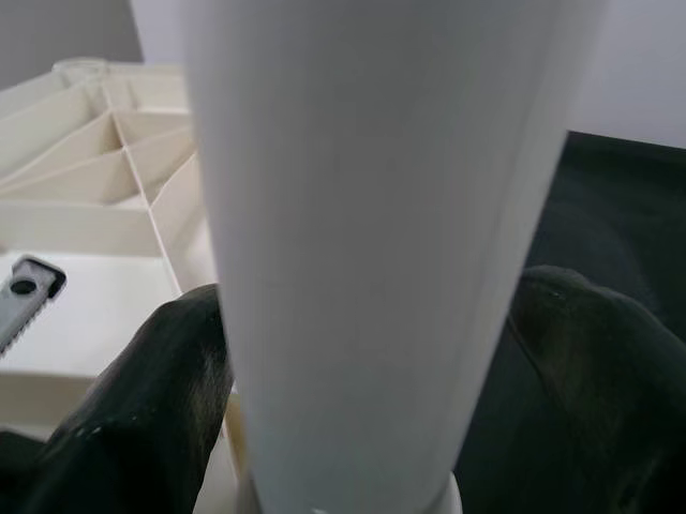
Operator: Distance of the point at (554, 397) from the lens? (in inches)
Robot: Approximately 3.0 inches.
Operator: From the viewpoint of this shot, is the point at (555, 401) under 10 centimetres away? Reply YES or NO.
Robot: YES
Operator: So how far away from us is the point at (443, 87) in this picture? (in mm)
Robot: Approximately 43 millimetres.
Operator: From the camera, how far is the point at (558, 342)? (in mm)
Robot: The depth is 75 millimetres.
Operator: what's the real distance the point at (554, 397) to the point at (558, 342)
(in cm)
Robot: Best guess: 1.0 centimetres.
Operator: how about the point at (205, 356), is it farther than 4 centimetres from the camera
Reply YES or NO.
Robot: YES
